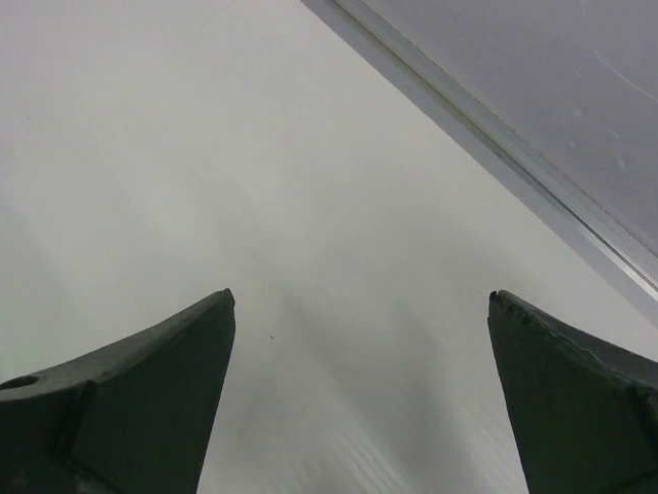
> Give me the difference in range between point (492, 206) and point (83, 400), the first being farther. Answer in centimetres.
16.3 centimetres
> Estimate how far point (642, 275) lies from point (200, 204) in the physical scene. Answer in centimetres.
24.1 centimetres
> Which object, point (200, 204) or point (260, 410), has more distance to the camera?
point (200, 204)
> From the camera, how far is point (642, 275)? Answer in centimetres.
23.3 centimetres
